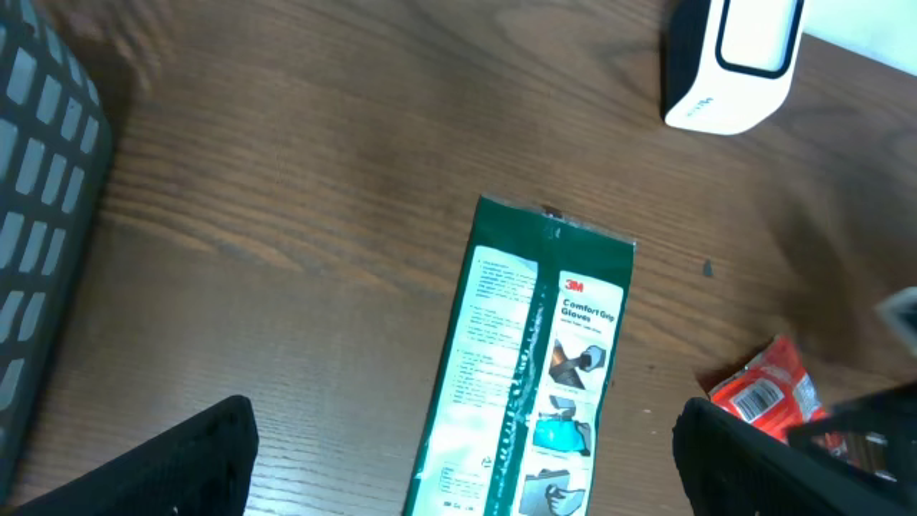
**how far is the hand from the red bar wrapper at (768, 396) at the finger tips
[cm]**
38.6 cm

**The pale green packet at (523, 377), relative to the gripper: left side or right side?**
right

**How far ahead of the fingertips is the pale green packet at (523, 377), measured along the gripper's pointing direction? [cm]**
20.6 cm

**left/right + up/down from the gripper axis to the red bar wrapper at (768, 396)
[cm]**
25.1 cm right, 19.5 cm down

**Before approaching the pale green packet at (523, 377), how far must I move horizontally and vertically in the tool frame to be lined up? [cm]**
4.7 cm right, 16.4 cm down

